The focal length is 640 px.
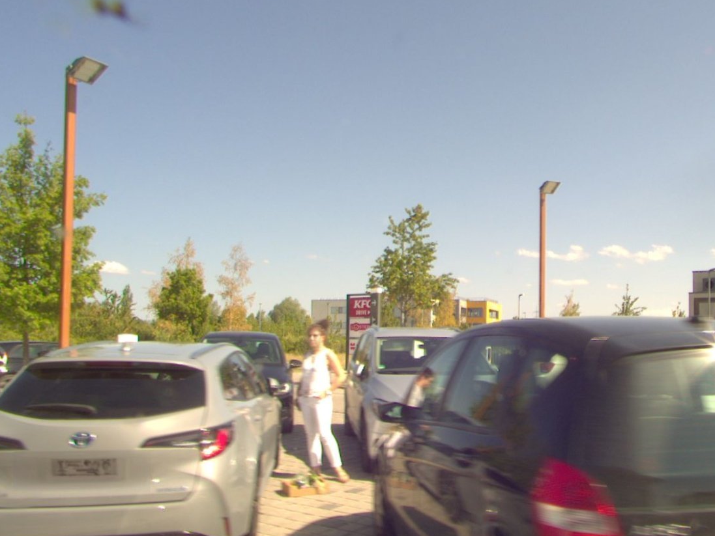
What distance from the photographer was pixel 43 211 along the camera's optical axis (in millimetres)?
11957

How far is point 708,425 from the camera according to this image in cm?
317

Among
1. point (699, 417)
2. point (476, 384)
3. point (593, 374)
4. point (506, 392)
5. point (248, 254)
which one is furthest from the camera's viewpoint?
point (248, 254)

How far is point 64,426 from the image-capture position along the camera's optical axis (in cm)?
384

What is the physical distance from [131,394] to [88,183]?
10.0 m

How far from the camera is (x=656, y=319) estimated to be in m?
2.58

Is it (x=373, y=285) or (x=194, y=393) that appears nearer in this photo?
(x=194, y=393)

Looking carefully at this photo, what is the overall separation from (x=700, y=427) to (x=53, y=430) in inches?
142

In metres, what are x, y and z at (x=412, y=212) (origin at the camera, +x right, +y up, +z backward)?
(2.05, 1.90, -23.24)

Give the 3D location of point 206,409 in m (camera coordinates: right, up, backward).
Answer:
(-0.93, -0.87, -4.17)

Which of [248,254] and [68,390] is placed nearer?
[68,390]

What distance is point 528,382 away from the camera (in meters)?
2.45

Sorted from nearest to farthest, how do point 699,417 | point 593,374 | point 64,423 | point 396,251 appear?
1. point 593,374
2. point 699,417
3. point 64,423
4. point 396,251

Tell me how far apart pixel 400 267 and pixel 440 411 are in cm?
1940

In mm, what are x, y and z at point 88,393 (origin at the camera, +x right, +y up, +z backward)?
(-1635, -760, -4204)

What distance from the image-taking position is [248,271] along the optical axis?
54.6m

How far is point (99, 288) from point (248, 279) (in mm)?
41770

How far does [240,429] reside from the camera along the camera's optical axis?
14.4 feet

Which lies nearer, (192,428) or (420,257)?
(192,428)

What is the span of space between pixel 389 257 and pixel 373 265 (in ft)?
3.73

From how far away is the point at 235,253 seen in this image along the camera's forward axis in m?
53.9

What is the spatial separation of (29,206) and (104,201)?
1.26 m

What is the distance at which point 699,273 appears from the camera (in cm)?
6506
